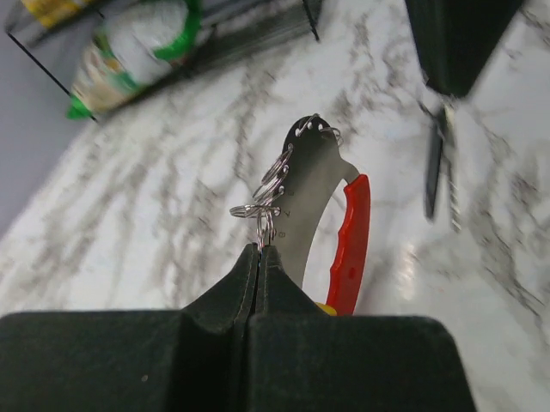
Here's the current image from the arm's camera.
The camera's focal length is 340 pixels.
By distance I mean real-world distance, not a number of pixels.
Q: Please compute the straight-line distance between pixel <338, 29> and pixel <420, 134>.
A: Approx. 0.226 m
Q: What's the spatial distance between pixel <182, 167> and pixel <374, 246>?
A: Approx. 0.253 m
Q: is the camera less than 0.19 m away from pixel <245, 194>
Yes or no?
A: No
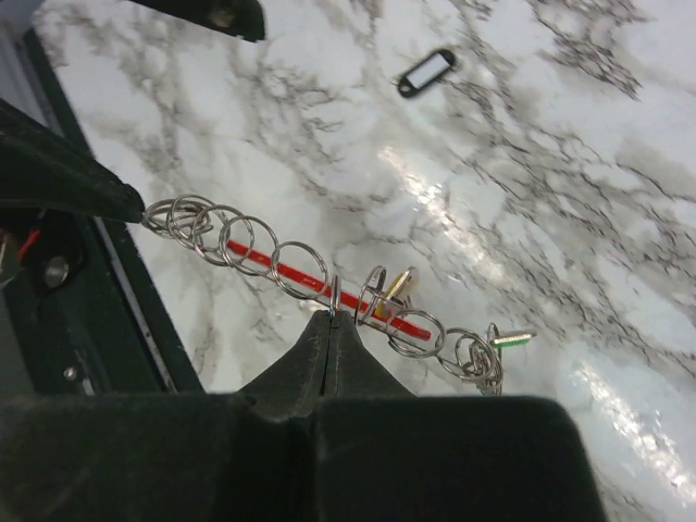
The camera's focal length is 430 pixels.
Q: Please compute the straight-line distance between pixel <110, 370> and pixel <465, 21>.
A: Approx. 0.418 m
Q: What's the spatial distance between pixel <128, 63> and pixel <394, 101>?
A: Approx. 0.305 m
Q: is the camera less than 1 m away from pixel <122, 86>
Yes or no?
A: Yes
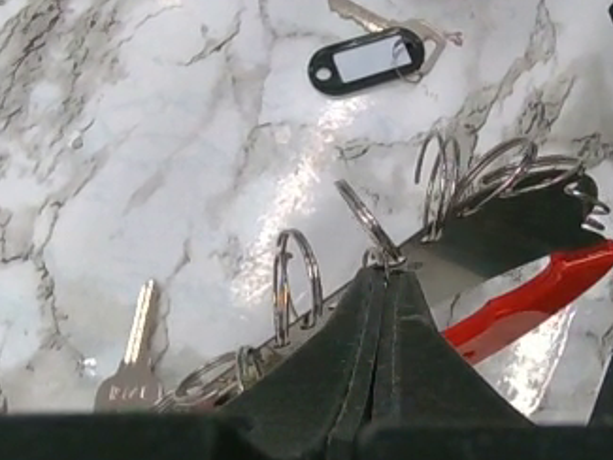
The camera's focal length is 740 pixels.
Q: Please compute the straight-line distance between pixel <166, 6> and pixel <453, 244>.
A: Approx. 0.190 m
Q: What's the spatial distance between pixel <185, 310> and pixel <612, 357>?
A: Approx. 0.157 m
Q: is the camera less than 0.2 m away from pixel <576, 163>
Yes or no?
A: No
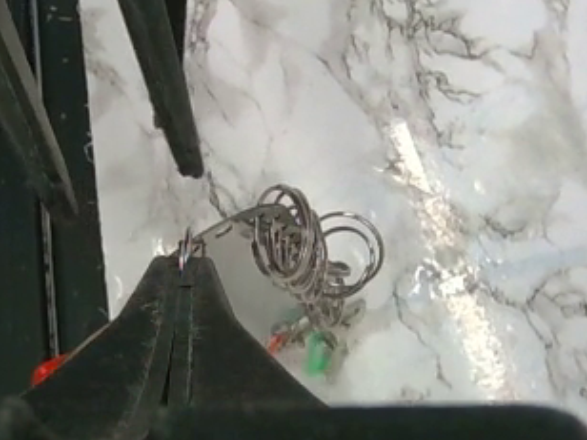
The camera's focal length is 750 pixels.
Q: Please compute the straight-line distance between pixel <574, 412> and pixel <506, 138>.
A: Approx. 0.137 m
Q: What's the spatial distance between pixel <86, 313> and pixel <576, 227>?
A: Approx. 0.252 m
Q: is the camera less than 0.17 m away from pixel <372, 191>
Yes or no?
A: No
